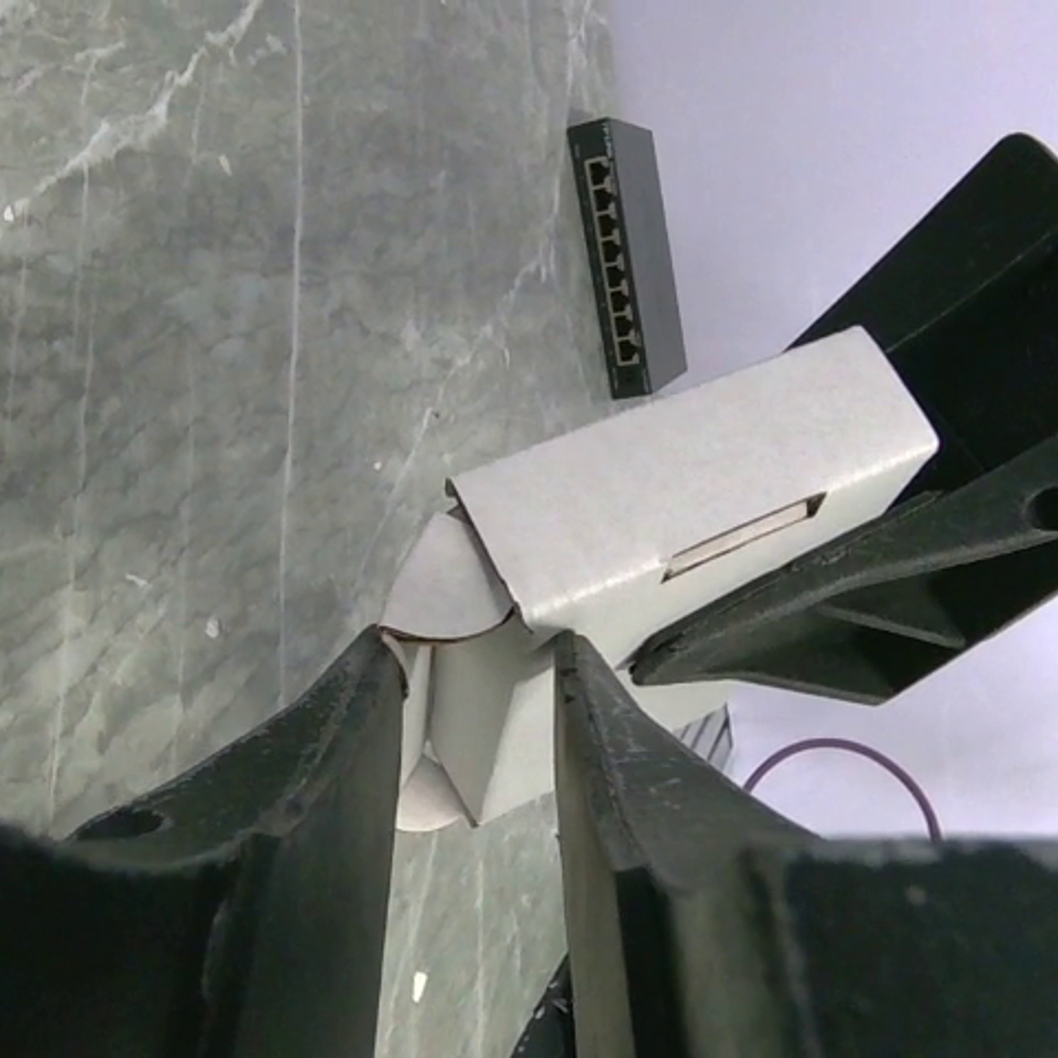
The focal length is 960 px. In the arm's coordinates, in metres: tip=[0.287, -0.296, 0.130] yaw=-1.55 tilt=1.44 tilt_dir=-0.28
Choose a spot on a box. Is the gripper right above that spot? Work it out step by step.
Box: pixel (699, 472)
Spot straight below the gripper: (487, 646)
Offset right in the image ≈ 0.002 m
Offset up in the image ≈ 0.025 m
Image right, in the arm's axes = (cos(yaw), sin(yaw)) = (cos(-1.55), sin(-1.55)) = (0.021, -1.000)
Image up, in the arm's axes = (-sin(yaw), cos(yaw)) = (1.000, 0.021)
Move = offset right × image right + offset up × image up = 0.002 × (0.021, -1.000) + 0.025 × (1.000, 0.021) = (0.025, -0.001) m
New position = tip + move = (0.287, -0.296) + (0.025, -0.001) = (0.312, -0.297) m
Length of the move = √(0.025² + (-0.001)²) = 0.025 m
Lined up (within 0.02 m)? 0.025 ≥ 0.02, so no
